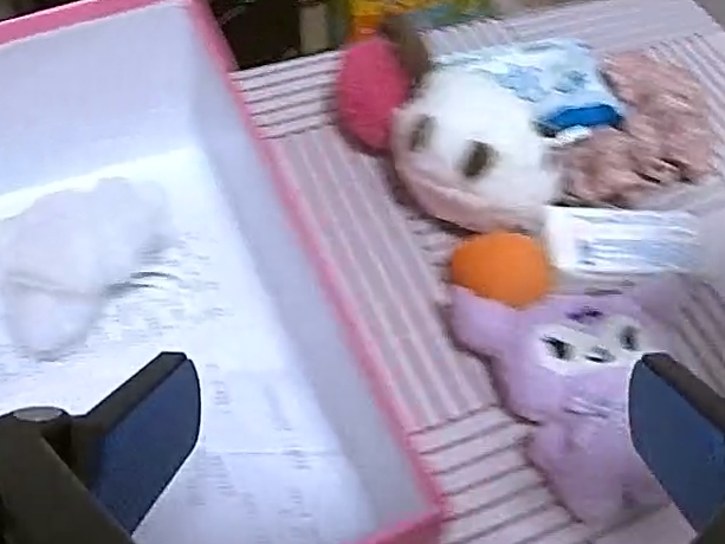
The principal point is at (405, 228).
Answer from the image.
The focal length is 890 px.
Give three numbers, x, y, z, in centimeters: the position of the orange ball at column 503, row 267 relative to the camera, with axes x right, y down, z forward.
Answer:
(4.5, 4.7, 40.0)
